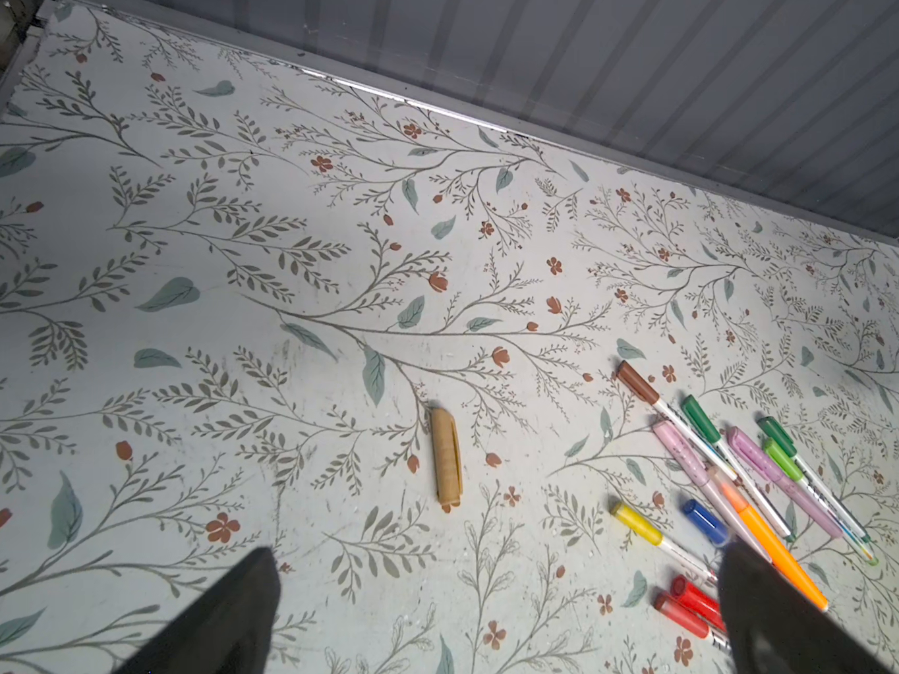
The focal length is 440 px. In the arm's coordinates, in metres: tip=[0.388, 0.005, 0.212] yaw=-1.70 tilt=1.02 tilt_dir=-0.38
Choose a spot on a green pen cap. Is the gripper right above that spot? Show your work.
Green pen cap: pixel (769, 423)
Spot straight below the gripper: (363, 579)
Error right in the image ≈ 0.367 m
Error up in the image ≈ 0.119 m
Image right, in the arm's axes = (cos(yaw), sin(yaw)) = (cos(-1.70), sin(-1.70)) = (-0.129, -0.992)
Image up, in the arm's axes = (-sin(yaw), cos(yaw)) = (0.992, -0.129)
Move = error right × image right + error up × image up = 0.367 × (-0.129, -0.992) + 0.119 × (0.992, -0.129) = (0.071, -0.379) m
New position = tip + move = (0.388, 0.005) + (0.071, -0.379) = (0.459, -0.374) m
Distance to move = √(0.071² + (-0.379)²) = 0.386 m
Lined up (within 0.02 m)? 0.386 ≥ 0.02, so no
